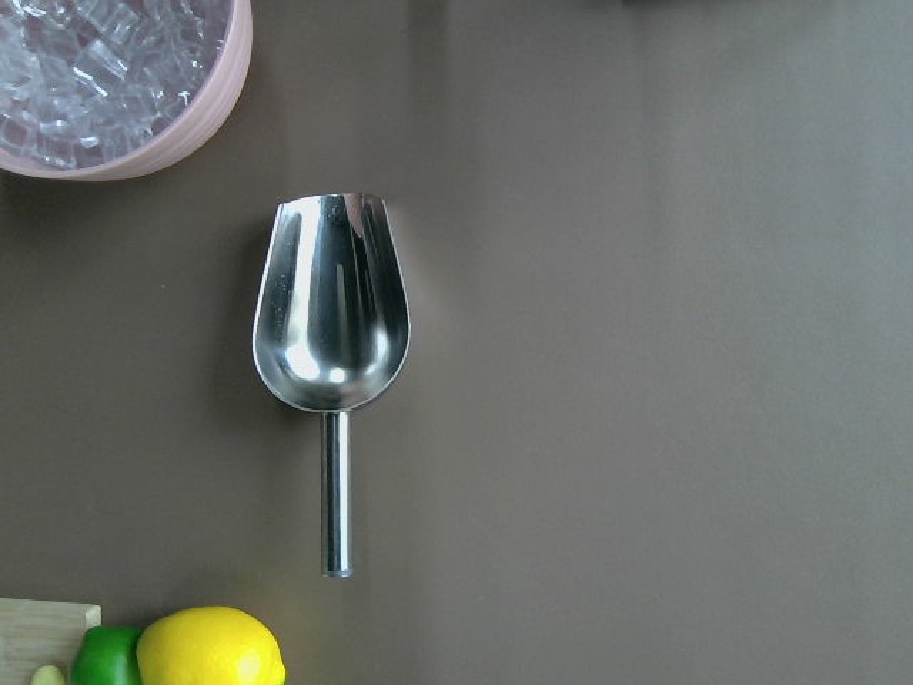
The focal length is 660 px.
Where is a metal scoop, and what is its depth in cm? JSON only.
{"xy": [331, 321], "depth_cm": 42.3}
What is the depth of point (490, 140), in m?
0.44
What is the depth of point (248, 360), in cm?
44.4
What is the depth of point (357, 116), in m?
0.44
